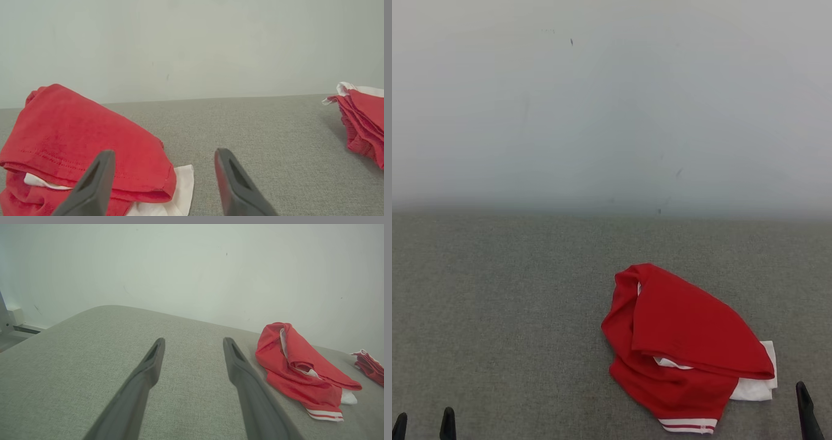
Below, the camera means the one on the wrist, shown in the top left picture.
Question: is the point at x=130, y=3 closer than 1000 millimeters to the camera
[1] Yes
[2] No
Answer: 1

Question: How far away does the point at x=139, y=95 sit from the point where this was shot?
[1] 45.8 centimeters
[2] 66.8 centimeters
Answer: 2

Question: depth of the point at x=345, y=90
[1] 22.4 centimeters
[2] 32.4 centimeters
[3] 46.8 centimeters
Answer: 2

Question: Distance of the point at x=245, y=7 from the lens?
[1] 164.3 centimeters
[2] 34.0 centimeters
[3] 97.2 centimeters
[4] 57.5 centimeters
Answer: 4

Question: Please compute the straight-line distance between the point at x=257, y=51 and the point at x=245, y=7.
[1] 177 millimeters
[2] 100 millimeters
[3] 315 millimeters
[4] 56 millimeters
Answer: 2

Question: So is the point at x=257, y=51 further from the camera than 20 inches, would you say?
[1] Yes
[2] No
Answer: 1

